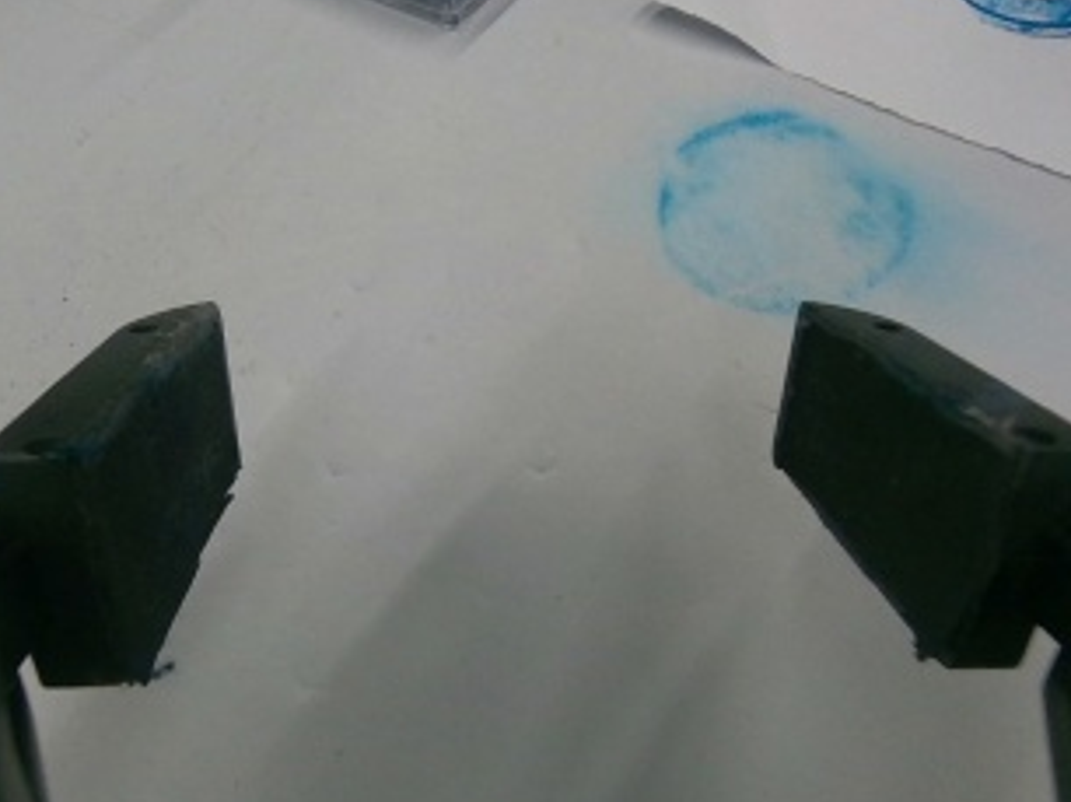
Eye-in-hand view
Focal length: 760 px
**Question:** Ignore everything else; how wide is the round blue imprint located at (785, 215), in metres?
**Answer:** Approx. 0.045 m

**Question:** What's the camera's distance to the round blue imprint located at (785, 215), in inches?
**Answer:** Approx. 5.7 in

